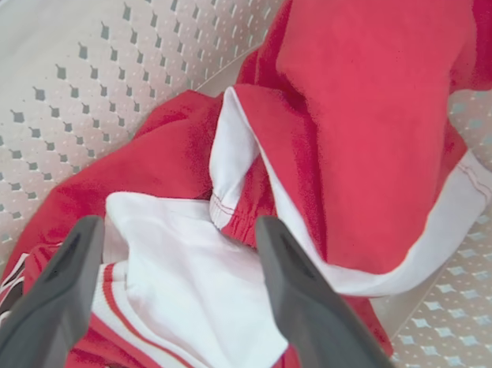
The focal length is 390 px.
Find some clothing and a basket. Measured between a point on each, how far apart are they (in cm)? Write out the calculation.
Clothing: pixel (324, 146), depth ≈ 15.1 cm
Basket: pixel (103, 13), depth ≈ 16.5 cm
Gap in the image plane ≈ 10.9 cm
Depth gap = 16.5 − 15.1 = 1.4 cm
Distance = √(gap in the image plane² + depth gap²) = √(10.9² + 1.4²) = 11.0 cm
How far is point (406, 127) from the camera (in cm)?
15.2
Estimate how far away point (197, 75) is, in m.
0.25
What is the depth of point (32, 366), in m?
0.07
